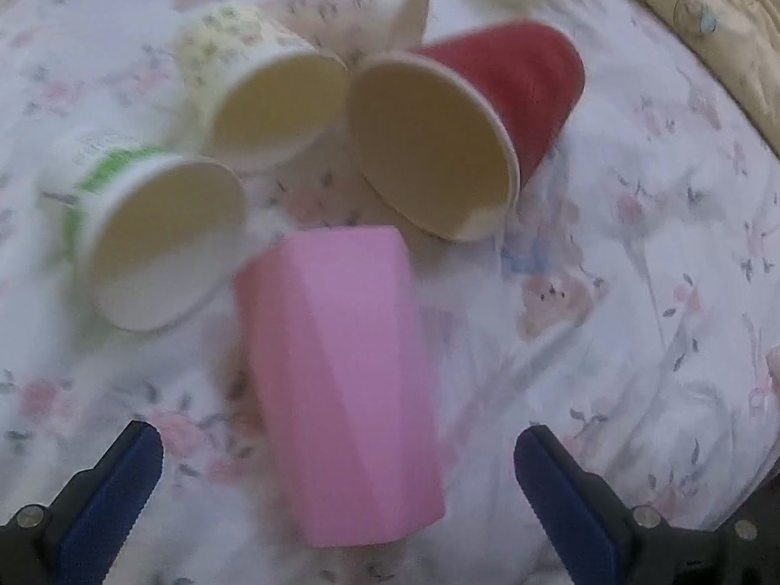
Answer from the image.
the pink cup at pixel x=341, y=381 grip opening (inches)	2.2
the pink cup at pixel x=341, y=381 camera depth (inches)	4.6
